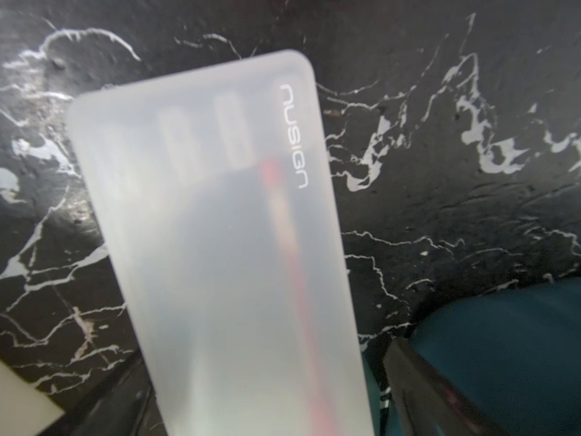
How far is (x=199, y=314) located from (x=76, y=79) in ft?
0.269

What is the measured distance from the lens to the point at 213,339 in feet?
0.253

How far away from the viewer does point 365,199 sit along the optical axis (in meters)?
0.115

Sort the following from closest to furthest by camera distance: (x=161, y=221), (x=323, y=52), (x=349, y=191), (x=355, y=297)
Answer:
(x=161, y=221), (x=323, y=52), (x=349, y=191), (x=355, y=297)

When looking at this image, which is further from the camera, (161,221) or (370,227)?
(370,227)

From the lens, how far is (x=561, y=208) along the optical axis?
145 mm

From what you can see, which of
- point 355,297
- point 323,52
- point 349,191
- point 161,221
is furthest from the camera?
point 355,297

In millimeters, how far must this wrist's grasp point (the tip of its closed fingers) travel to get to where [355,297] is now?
56

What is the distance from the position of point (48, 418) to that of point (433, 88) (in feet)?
0.737

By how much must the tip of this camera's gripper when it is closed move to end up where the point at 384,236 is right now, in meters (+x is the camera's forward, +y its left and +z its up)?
(0.029, -0.052, 0.040)

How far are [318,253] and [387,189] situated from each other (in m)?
0.057

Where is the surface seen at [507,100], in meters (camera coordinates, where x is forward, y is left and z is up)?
(0.114, -0.097, 0.049)

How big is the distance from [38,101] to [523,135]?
20.0 centimetres

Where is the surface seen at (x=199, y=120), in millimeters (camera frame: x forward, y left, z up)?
(64, 25, 25)

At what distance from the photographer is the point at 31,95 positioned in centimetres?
7.4

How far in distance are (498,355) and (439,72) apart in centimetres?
11.0

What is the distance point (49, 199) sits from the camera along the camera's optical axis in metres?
0.085

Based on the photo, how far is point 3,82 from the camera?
0.071 m

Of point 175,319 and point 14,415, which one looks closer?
point 175,319

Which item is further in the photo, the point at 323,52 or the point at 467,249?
the point at 467,249

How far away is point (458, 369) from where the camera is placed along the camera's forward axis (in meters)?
0.110

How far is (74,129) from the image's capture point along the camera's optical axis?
59mm

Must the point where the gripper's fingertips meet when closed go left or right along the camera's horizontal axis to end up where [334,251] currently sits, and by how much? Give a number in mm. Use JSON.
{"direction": "right", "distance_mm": 20}

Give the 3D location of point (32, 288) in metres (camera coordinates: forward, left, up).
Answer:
(0.094, 0.106, -0.027)

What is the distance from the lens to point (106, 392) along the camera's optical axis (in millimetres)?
65

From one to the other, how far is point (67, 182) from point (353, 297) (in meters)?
0.136

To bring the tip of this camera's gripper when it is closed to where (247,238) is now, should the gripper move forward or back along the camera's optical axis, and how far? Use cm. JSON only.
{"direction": "back", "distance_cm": 2.3}
